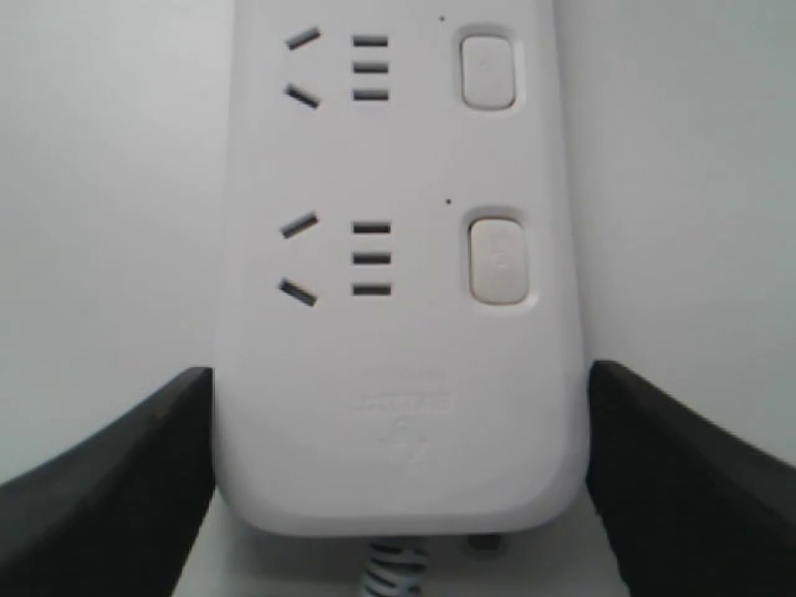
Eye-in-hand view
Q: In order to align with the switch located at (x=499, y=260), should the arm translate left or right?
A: right
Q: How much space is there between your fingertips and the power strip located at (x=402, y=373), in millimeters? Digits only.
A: 18
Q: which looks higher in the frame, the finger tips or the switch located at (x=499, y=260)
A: the switch located at (x=499, y=260)
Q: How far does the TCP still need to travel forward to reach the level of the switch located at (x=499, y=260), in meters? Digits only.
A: 0.007
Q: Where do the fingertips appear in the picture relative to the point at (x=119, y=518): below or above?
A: above
